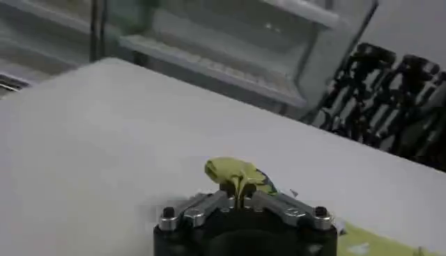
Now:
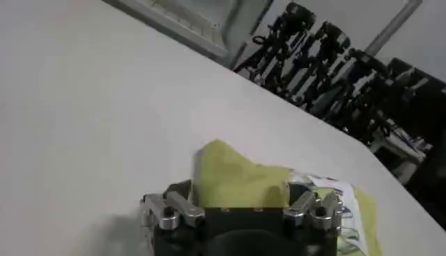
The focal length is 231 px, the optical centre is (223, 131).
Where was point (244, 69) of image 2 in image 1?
[319, 111]
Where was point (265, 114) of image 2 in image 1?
[373, 175]
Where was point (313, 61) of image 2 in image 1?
[395, 94]
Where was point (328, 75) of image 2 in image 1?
[416, 104]
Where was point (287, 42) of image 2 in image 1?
[364, 82]
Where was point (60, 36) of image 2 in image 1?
[214, 142]
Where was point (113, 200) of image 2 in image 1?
out of view
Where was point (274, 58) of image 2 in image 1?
[353, 99]
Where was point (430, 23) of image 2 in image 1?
out of view
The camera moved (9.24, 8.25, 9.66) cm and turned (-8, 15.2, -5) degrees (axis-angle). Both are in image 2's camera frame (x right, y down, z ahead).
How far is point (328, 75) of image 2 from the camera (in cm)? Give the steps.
Same point in image 1: (416, 104)
Lens distortion: small
Corrected for the turn = (416, 104) rotated by (8, -15.2, 5) degrees = (334, 90)
Disparity in y = 90 - 75 = 15 px
Pixels from centre = 90 - 131 = -41 px
Depth = (focal length * move down - pixels from centre * move ahead) / disparity = (231 * 8.25 - (-41) * 9.66) / 15 = (1905.75 - (-396.06)) / 15 = 2301.81 / 15 = 153.5 cm
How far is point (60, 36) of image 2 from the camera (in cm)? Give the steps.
Same point in image 1: (214, 142)
Lens distortion: small
Corrected for the turn = (214, 142) rotated by (8, -15.2, 5) degrees = (151, 106)
Disparity in x = 151 - 60 = 91 px
Pixels from centre = 151 - 223 = -72 px
Depth = (focal length * move right - pixels from centre * move ahead) / disparity = (231 * 9.24 - (-72) * 9.66) / 91 = (2134.44 - (-695.52)) / 91 = 2829.96 / 91 = 31.1 cm
